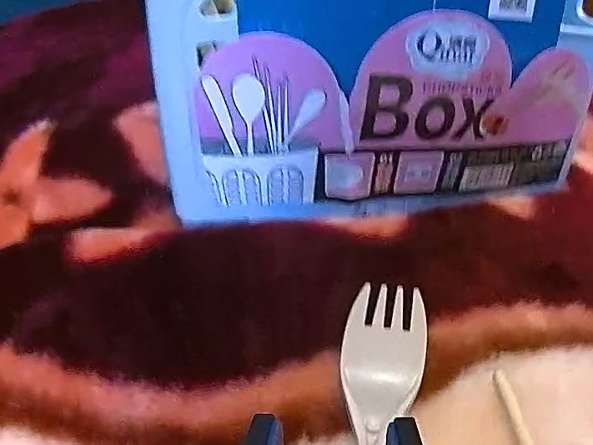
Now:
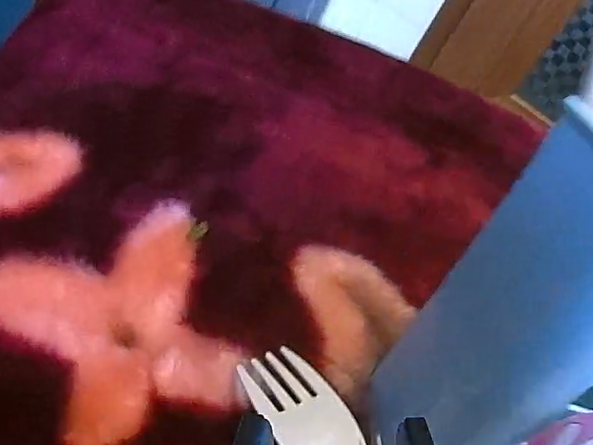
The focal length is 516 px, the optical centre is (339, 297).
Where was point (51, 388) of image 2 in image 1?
out of view
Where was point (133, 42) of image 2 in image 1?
[20, 56]
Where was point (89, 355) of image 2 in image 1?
out of view
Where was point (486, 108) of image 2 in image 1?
out of view
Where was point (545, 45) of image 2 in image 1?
out of view
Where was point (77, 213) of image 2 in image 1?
out of view
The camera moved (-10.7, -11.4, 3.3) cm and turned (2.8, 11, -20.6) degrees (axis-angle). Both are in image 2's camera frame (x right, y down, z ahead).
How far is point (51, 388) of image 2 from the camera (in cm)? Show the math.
Match in image 1: out of view, so can't triangulate
Depth by eye ≈ 13.6 cm
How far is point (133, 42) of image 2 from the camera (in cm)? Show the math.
Match in image 1: (20, 56)
Lens distortion: too large to triangulate
Depth by eye ≈ 23.6 cm
